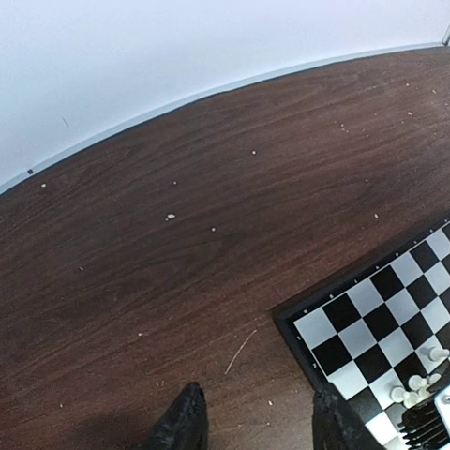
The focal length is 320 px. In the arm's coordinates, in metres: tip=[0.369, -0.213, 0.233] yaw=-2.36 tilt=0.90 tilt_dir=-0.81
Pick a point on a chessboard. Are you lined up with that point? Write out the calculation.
Chessboard: pixel (362, 333)
Going straight down, the gripper lands at: (253, 389)
Offset right in the picture: about 0.110 m
Offset up in the picture: about 0.053 m
Picture right, in the arm's axes = (cos(yaw), sin(yaw)) = (cos(-2.36), sin(-2.36)) = (-0.710, -0.704)
Picture up, in the arm's axes = (-sin(yaw), cos(yaw)) = (0.704, -0.710)
Move = offset right * picture right + offset up * picture up = 0.110 * (-0.710, -0.704) + 0.053 * (0.704, -0.710) = (-0.041, -0.115) m
Target = tip + move = (0.369, -0.213) + (-0.041, -0.115) = (0.328, -0.328) m
Length of the move = sqrt((-0.041)^2 + (-0.115)^2) = 0.122 m
Lined up (within 0.02 m)? 0.122 >= 0.02, so no
